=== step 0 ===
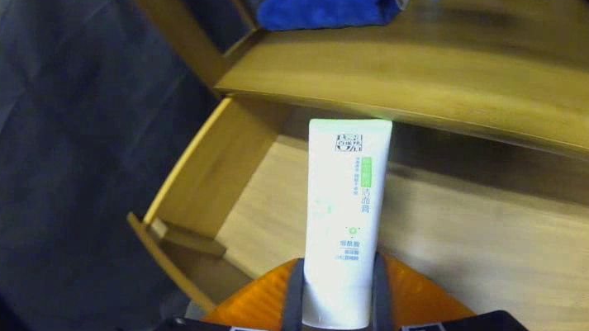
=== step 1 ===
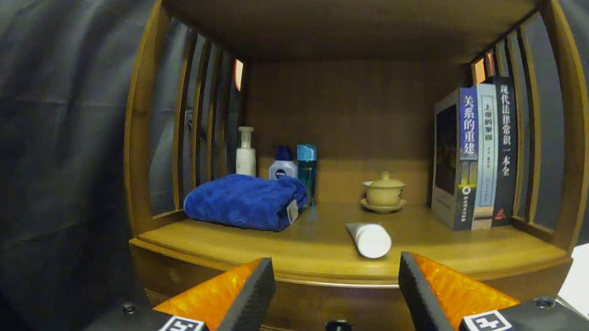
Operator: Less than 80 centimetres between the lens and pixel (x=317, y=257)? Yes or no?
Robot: Yes.
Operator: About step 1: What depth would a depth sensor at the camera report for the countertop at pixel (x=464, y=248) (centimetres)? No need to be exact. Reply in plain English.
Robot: The camera is separated from the countertop at pixel (x=464, y=248) by 28 centimetres.
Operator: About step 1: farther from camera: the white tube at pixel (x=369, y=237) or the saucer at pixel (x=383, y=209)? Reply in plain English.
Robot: Comparing the saucer at pixel (x=383, y=209) and the white tube at pixel (x=369, y=237), the more distant object is the saucer.
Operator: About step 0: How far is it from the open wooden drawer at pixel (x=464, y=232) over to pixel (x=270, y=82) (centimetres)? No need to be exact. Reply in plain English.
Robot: Between the open wooden drawer at pixel (x=464, y=232) and pixel (x=270, y=82), the distance is 25 centimetres.
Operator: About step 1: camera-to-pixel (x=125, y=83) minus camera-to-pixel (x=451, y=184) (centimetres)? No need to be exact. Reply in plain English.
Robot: Along the depth axis, pixel (x=125, y=83) lies beyond pixel (x=451, y=184) by 46 centimetres.
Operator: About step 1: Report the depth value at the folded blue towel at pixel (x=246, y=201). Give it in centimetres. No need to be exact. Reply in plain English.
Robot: The folded blue towel at pixel (x=246, y=201) appears at a camera distance of 44 centimetres.
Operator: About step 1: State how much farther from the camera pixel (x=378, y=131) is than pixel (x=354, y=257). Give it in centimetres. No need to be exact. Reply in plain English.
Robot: The additional distance from the camera to pixel (x=378, y=131), beyond pixel (x=354, y=257), is 30 centimetres.
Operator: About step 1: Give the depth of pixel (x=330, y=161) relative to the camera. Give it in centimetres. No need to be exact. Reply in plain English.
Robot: Pixel (x=330, y=161) has a depth from the camera of 65 centimetres.
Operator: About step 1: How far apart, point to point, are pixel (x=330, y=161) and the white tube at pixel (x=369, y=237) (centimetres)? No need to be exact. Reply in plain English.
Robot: The white tube at pixel (x=369, y=237) lies at a distance from pixel (x=330, y=161) of about 36 centimetres.
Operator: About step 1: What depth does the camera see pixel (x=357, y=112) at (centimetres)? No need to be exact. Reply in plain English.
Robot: The distance between the lens and pixel (x=357, y=112) is 62 centimetres.
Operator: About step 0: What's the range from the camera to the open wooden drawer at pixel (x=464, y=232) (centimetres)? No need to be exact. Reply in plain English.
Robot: The camera is separated from the open wooden drawer at pixel (x=464, y=232) by 21 centimetres.
